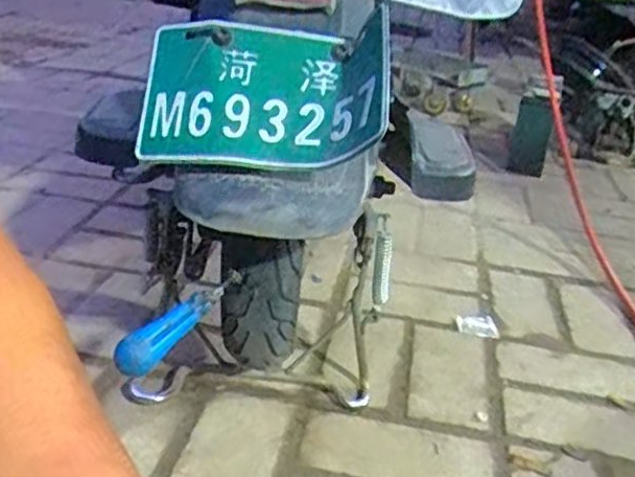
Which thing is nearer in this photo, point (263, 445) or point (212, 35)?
point (212, 35)

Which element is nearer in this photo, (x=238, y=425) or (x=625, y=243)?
(x=238, y=425)

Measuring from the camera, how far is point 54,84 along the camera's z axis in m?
1.800

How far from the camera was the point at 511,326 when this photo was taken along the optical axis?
93.7 cm

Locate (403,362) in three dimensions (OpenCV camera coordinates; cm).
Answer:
(10.2, 14.6, 82.3)

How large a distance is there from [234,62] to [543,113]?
1.087m

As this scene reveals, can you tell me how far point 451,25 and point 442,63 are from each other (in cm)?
21.4

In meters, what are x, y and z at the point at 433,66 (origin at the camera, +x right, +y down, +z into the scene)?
(0.320, -0.472, 1.905)

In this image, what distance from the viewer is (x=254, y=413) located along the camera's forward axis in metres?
0.696

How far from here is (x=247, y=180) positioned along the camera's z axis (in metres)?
0.460

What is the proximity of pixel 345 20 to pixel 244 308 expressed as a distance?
0.228 m

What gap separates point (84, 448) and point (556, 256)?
1024mm

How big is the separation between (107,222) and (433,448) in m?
0.658

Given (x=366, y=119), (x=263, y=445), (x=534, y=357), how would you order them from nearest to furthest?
1. (x=366, y=119)
2. (x=263, y=445)
3. (x=534, y=357)

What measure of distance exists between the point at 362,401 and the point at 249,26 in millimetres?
412

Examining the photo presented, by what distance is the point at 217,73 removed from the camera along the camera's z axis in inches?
18.20

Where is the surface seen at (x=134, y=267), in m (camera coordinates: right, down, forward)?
(-0.275, 0.043, 1.045)

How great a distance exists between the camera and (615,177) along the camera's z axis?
1566 mm

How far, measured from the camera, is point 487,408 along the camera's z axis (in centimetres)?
74.8

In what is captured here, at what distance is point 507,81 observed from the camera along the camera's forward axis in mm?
2270

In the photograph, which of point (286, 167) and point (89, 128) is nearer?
point (286, 167)

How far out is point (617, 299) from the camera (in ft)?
3.343

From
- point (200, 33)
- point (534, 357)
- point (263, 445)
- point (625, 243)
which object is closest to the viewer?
point (200, 33)
